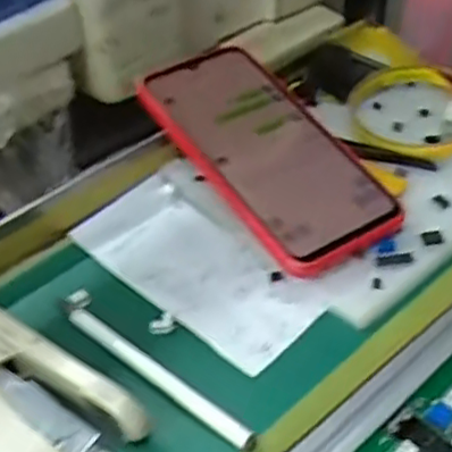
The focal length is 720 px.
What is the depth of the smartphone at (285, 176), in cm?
40.0
